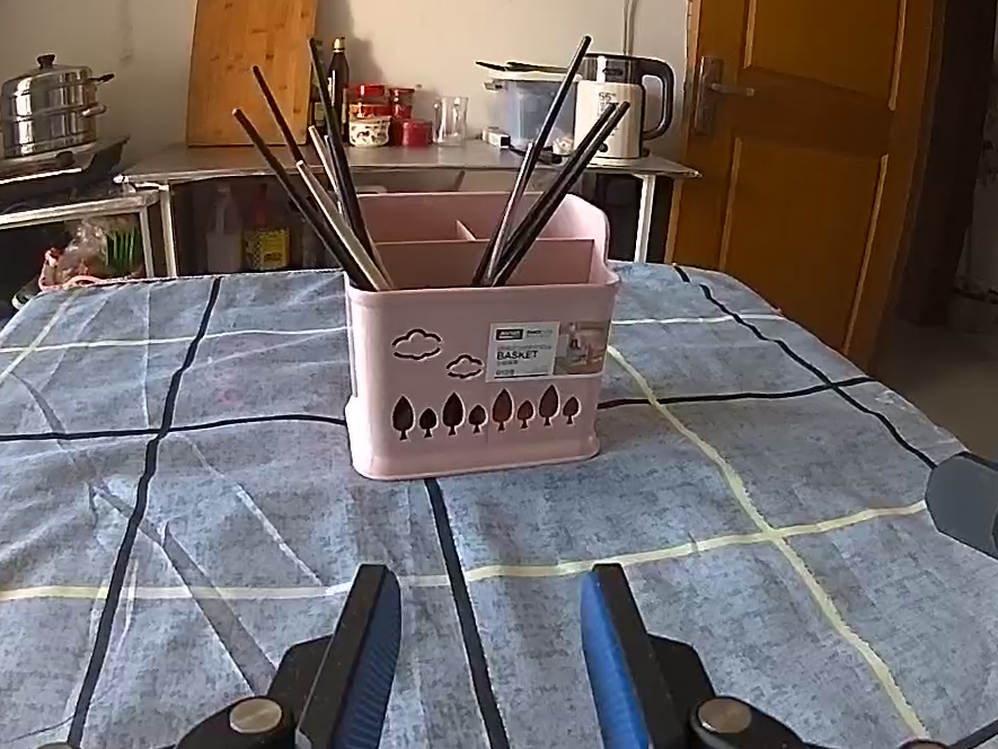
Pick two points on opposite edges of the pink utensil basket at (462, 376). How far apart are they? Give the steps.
Actual span ≈ 14.2 cm
Opposite edges: (350, 336), (608, 336)
Span in the image = 608 - 350 = 258 px
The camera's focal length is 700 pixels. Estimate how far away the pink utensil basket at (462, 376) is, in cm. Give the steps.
Depth = focal length × actual span / span in the image = 700 × 14.2 / 258 = 38.5 cm
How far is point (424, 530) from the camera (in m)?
0.343
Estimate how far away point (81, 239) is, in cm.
125.4
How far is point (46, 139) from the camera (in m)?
1.176
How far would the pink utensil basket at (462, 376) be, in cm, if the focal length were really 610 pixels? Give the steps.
Depth = focal length × actual span / span in the image = 610 × 14.2 / 258 = 33.6 cm
